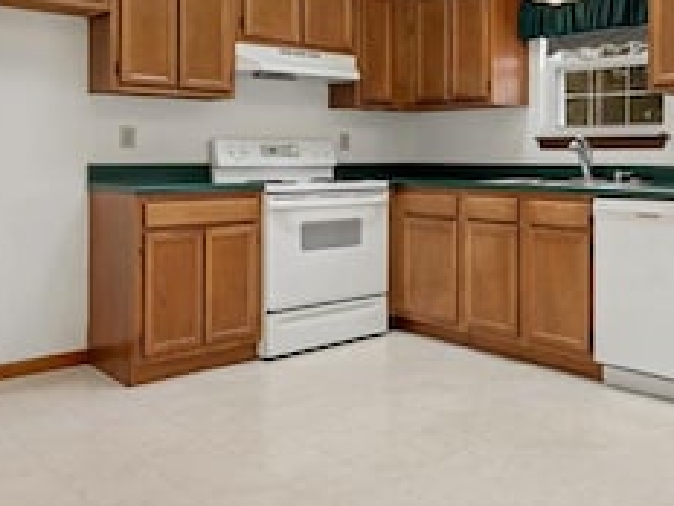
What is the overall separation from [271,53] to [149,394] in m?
1.93

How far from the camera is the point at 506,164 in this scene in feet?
16.1

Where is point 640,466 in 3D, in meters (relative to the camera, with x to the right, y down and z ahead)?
(1.08, 0.76, 2.66)

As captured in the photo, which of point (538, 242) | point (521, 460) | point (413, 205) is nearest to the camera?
point (521, 460)

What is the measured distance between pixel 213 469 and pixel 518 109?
2.87 m

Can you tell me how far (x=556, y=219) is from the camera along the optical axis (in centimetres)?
375

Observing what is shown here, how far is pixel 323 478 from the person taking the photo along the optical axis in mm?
2825

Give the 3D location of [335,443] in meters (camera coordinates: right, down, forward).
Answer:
(0.04, 0.71, 3.14)

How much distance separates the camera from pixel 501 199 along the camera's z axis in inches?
160

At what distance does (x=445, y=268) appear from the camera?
4.47 metres

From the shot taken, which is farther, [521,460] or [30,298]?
[30,298]

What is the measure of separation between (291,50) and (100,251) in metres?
1.50

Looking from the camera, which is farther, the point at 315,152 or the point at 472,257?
the point at 315,152

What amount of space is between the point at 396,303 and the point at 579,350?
1.45m

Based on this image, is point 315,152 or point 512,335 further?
point 315,152

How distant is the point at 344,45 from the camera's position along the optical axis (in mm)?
4907

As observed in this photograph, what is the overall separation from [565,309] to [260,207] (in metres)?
1.71

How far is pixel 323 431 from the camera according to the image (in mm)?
3279

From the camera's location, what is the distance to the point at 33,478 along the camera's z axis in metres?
3.08

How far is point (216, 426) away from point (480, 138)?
2.57 metres

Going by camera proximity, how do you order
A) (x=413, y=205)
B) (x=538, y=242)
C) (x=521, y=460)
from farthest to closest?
1. (x=413, y=205)
2. (x=538, y=242)
3. (x=521, y=460)

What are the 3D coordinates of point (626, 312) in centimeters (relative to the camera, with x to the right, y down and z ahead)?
(134, 28, 341)

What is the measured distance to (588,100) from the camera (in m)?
4.48
